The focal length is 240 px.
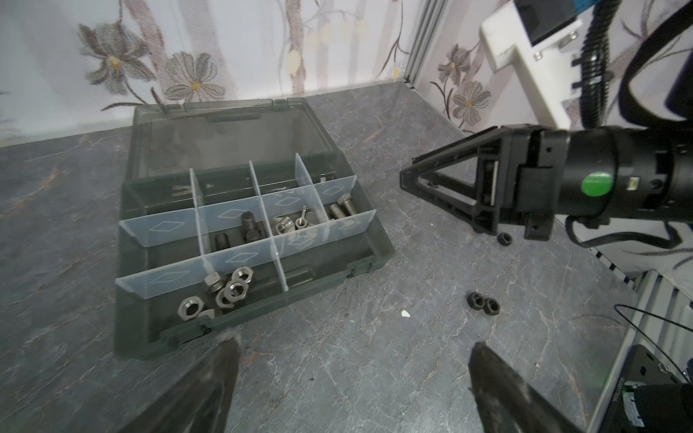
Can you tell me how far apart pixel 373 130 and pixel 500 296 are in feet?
1.281

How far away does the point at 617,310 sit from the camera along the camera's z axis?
416mm

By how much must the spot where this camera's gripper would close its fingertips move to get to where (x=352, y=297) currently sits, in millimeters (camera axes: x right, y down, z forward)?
(-1, 55, 234)

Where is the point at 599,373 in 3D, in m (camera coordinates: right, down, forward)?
(0.351, 0.215, 0.347)

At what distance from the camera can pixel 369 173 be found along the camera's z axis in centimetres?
46.8

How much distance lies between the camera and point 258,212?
33.0 centimetres

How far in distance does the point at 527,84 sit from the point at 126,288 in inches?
15.09

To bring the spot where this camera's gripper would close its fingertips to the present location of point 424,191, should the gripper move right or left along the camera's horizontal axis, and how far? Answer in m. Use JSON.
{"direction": "right", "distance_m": 0.059}

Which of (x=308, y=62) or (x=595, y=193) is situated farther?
(x=308, y=62)

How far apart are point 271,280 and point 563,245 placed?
0.545 metres

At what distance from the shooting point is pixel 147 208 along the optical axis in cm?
32.6

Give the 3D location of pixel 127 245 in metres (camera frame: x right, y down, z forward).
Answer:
(-0.249, 0.033, 0.265)

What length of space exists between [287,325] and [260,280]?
0.064 metres

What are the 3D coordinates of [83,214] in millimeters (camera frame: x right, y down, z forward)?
(-348, 1, 310)

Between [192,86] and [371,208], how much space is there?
415 mm

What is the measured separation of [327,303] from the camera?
0.316 m

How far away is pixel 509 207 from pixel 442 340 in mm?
229

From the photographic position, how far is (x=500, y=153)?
153mm

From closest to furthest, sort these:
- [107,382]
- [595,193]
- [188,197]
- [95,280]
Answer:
[595,193]
[107,382]
[95,280]
[188,197]

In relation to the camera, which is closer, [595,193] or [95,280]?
[595,193]

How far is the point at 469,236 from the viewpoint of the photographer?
0.434 m

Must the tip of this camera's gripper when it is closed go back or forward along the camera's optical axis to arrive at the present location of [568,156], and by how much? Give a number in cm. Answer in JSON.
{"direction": "forward", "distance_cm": 6.2}

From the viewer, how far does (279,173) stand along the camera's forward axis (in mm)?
389

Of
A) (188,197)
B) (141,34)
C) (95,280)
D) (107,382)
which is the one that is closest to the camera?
(107,382)

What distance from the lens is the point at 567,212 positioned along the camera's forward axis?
17.0 cm

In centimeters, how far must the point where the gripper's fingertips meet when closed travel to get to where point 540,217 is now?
13.9
